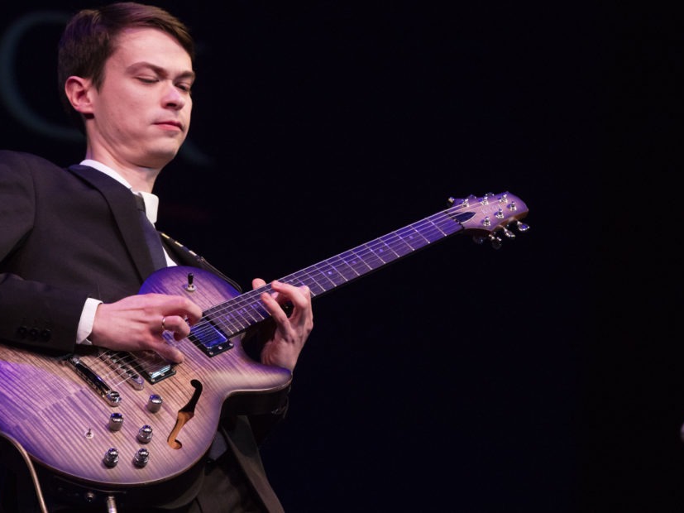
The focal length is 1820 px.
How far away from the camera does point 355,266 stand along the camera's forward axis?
5298 mm

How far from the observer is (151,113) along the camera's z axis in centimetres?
520

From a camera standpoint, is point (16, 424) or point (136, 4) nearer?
point (16, 424)

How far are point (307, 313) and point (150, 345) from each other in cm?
84

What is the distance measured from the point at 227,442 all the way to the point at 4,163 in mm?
905

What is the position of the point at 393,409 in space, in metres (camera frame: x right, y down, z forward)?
(0.25, 0.76, 8.97)

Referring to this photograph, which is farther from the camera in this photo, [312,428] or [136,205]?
[312,428]

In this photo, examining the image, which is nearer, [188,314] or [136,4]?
[188,314]

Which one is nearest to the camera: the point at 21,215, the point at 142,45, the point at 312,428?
the point at 21,215

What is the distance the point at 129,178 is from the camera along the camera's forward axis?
5282 millimetres

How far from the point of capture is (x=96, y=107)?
5.35 m

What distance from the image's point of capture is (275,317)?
15.7ft

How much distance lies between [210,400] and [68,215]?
73 centimetres

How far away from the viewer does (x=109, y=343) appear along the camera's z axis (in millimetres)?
4099

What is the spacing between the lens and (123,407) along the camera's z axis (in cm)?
396

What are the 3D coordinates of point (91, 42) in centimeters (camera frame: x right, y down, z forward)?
(-75, -64, 542)

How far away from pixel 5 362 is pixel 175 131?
148 centimetres

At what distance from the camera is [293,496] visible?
8.35 metres

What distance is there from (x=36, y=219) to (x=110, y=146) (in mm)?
797

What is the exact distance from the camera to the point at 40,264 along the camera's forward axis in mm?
4479

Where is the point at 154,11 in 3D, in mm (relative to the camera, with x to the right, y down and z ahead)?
(-573, -746, 5552)

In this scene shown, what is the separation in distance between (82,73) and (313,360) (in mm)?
3419

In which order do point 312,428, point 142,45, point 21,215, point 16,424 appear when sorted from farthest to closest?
point 312,428 → point 142,45 → point 21,215 → point 16,424
